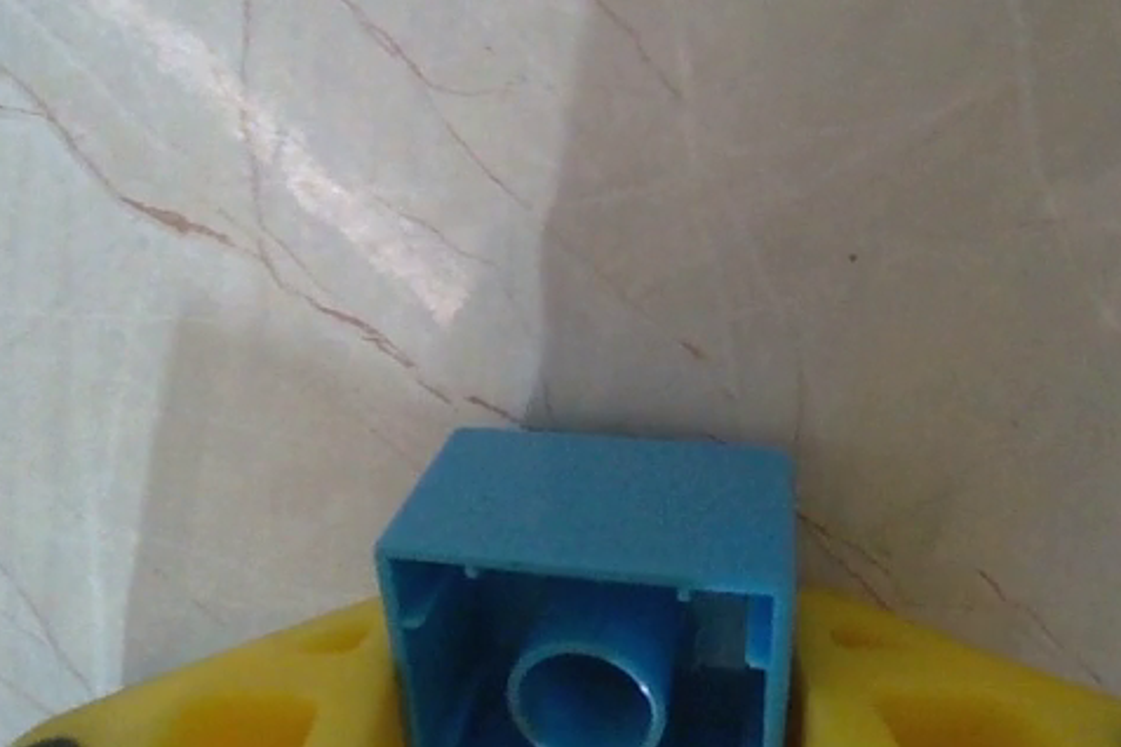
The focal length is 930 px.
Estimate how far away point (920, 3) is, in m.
0.070
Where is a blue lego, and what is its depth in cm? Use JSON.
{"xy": [544, 633], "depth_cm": 7.4}
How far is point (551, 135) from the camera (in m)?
0.081
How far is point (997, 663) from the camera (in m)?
0.073
